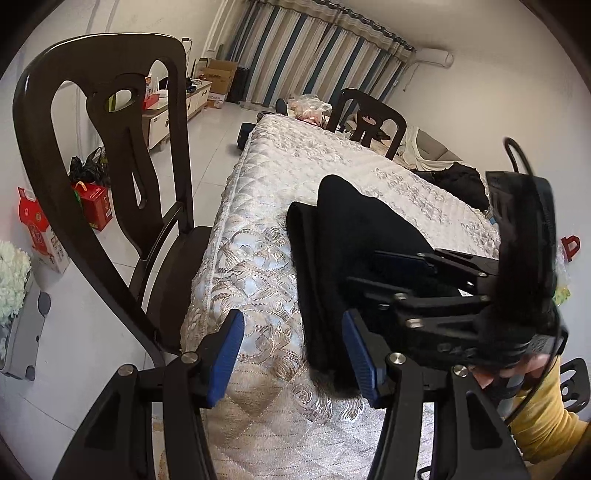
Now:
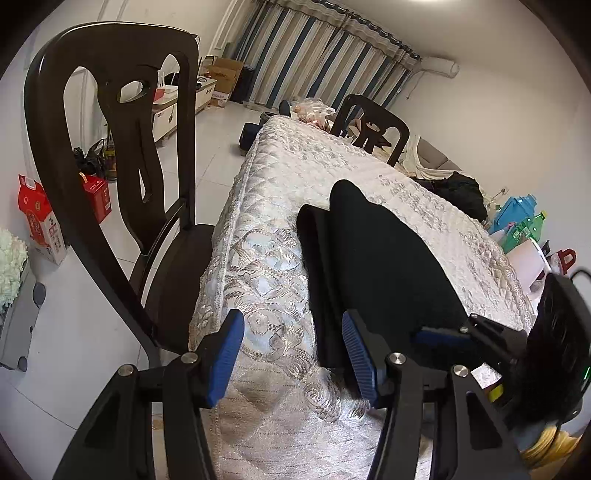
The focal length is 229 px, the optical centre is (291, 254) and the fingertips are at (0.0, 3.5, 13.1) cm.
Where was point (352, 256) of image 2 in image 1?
[342, 252]
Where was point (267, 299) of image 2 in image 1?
[254, 300]
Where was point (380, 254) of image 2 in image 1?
[373, 248]
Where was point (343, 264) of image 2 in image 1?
[332, 261]
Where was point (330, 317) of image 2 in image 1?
[316, 317]
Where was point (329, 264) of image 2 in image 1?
[314, 262]
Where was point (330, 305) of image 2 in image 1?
[316, 305]
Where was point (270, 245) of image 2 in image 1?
[258, 245]
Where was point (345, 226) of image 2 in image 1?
[333, 222]
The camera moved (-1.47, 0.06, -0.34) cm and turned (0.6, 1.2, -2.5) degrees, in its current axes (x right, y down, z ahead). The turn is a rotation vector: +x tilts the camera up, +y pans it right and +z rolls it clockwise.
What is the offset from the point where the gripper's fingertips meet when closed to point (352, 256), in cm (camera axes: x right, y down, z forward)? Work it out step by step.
Match in image 1: (342, 252)
Lens distortion: small
With the camera's turn undone = (342, 252) rotated by (-0.6, -1.2, 2.5) degrees = (337, 257)
Shift in x = 337 - 352 = -15 px
Pixels from centre = 337 - 291 = 46 px
Depth = (focal length * move right - pixels from centre * move ahead) / shift = (229 * (-1.47) - 46 * (-0.34)) / (-15) = (-336.63 - (-15.64)) / (-15) = -320.99 / (-15) = 21.4 cm
Right of the camera = (x - centre x) * depth / focal length = (352 - 291) * 21.4 / 229 = 5.7 cm
Down from the camera = (y - centre y) * depth / focal length = (256 - 254) * 21.4 / 229 = 0.2 cm
From the fingertips = (right, down, depth) - fingertips = (5.7, 0.2, 21.4) - (0.0, 3.5, 13.1) = (5.7, -3.3, 8.3) cm
Between the fingers? no
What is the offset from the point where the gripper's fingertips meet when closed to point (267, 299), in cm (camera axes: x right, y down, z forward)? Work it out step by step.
Match in image 1: (254, 300)
Lens distortion: small
With the camera's turn undone = (254, 300) rotated by (-0.6, -1.2, 2.5) degrees = (247, 301)
Shift in x = 247 - 267 = -20 px
Pixels from centre = 247 - 291 = -44 px
Depth = (focal length * move right - pixels from centre * move ahead) / shift = (229 * (-1.47) - (-44) * (-0.34)) / (-20) = (-336.63 - 14.96) / (-20) = -351.59 / (-20) = 17.6 cm
Right of the camera = (x - centre x) * depth / focal length = (267 - 291) * 17.6 / 229 = -1.8 cm
Down from the camera = (y - centre y) * depth / focal length = (299 - 254) * 17.6 / 229 = 3.5 cm
From the fingertips = (right, down, depth) - fingertips = (-1.8, 3.5, 17.6) - (0.0, 3.5, 13.1) = (-1.8, 0.0, 4.5) cm
Between the fingers? no
